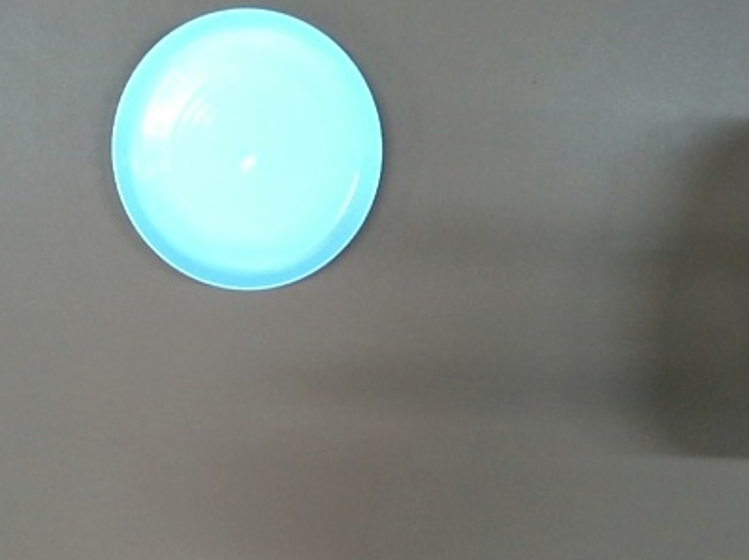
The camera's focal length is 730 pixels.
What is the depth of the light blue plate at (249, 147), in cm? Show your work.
Actual span: about 18.5 cm
Opposite edges: (247, 10), (247, 288)
Span in pixels = 288 - 10 = 278 px
Distance from the camera = focal length * actual span / span in pixels = 730 * 18.5 / 278 = 48.6 cm
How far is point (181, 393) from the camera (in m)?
0.568
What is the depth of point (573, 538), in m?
0.604
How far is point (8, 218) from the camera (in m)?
0.529
